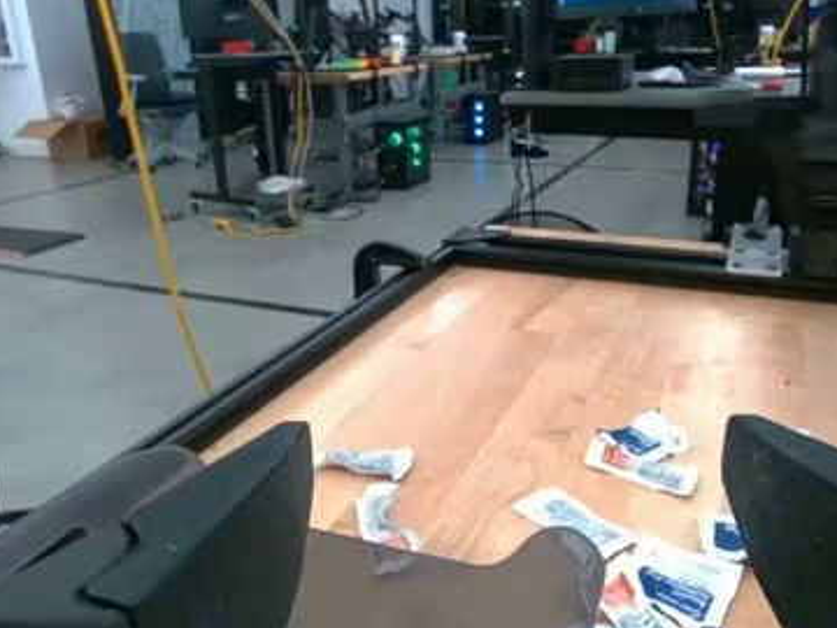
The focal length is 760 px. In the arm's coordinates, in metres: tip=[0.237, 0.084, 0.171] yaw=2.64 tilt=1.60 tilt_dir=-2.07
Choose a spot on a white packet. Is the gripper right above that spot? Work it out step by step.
White packet: at (554, 510)
Where the gripper would land: below the image
Offset right in the image ≈ 0.043 m
Offset up in the image ≈ 0.246 m
Image right, in the arm's axes = (cos(yaw), sin(yaw)) = (cos(2.64), sin(2.64)) = (-0.877, 0.481)
Image up, in the arm's axes = (-sin(yaw), cos(yaw)) = (-0.481, -0.877)
Move = offset right × image right + offset up × image up = 0.043 × (-0.877, 0.481) + 0.246 × (-0.481, -0.877) = (-0.156, -0.195) m
Goal = tip + move = (0.237, 0.084) + (-0.156, -0.195) = (0.081, -0.111) m
Length of the move = √((-0.156)² + (-0.195)²) = 0.250 m
Lined up (within 0.02 m)? 0.250 ≥ 0.02, so no
